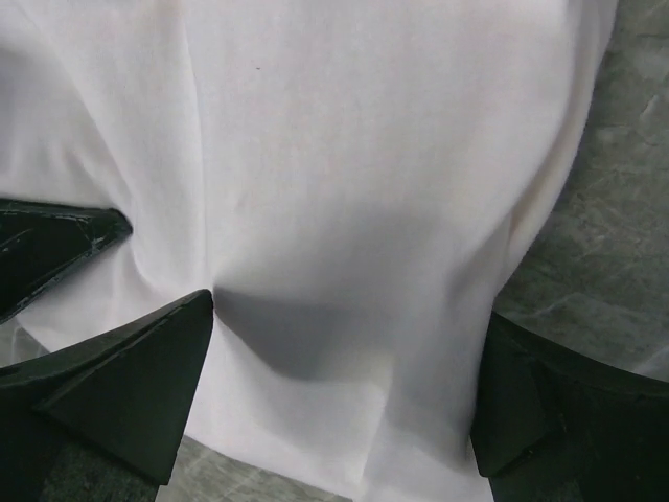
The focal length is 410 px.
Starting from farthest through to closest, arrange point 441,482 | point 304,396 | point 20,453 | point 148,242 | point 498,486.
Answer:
point 148,242 > point 304,396 > point 441,482 > point 498,486 > point 20,453

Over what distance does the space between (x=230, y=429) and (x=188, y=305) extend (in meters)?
0.07

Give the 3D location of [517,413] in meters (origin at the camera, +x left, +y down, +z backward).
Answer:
(-0.038, 0.035, -0.088)

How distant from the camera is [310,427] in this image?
5.85 inches

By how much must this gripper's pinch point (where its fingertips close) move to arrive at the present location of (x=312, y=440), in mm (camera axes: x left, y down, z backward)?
(6, 52, -1)

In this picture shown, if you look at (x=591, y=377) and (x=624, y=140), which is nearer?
(x=591, y=377)

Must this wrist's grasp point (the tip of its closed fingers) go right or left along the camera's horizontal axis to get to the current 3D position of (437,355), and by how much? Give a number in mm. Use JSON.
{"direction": "right", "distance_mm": 32}

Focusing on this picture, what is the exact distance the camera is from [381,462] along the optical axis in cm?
13.3

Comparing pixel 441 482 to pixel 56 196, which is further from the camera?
pixel 56 196

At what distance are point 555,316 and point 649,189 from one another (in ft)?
0.15

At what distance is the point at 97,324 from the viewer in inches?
8.13

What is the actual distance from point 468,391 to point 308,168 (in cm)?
8.0

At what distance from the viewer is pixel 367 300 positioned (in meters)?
0.12

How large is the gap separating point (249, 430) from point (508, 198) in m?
0.13

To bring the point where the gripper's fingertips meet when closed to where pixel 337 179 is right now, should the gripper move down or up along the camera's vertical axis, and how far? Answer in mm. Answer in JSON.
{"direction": "up", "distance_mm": 39}

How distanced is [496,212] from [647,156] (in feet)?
0.15

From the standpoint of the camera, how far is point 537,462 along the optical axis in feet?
0.26

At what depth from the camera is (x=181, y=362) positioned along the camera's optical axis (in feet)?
0.40

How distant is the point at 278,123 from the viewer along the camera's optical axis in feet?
0.41

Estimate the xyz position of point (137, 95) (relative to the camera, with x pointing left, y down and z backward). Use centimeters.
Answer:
(7.8, -5.8, -15.5)

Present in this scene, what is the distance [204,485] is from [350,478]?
0.18 m

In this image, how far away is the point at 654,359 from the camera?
0.13 m

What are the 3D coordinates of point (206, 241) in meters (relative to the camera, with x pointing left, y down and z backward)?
(0.050, -0.003, -0.150)

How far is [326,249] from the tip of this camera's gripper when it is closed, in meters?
0.03

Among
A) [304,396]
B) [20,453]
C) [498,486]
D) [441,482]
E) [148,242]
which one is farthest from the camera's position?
[148,242]

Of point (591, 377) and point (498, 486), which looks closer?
point (591, 377)

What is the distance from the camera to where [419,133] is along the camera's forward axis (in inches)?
4.25
